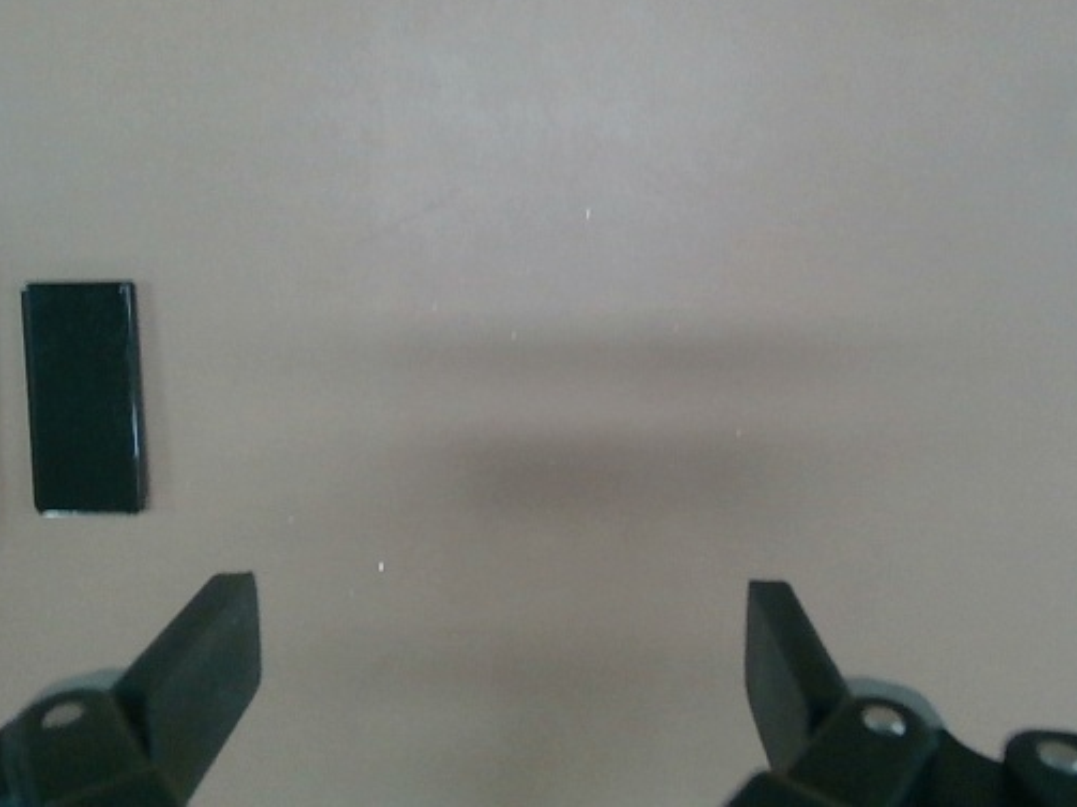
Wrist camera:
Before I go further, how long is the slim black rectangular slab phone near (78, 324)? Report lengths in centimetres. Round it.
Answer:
16 centimeters
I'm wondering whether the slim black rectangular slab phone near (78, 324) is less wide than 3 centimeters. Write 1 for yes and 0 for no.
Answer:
0
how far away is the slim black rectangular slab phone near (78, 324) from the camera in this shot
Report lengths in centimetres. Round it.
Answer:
54 centimeters
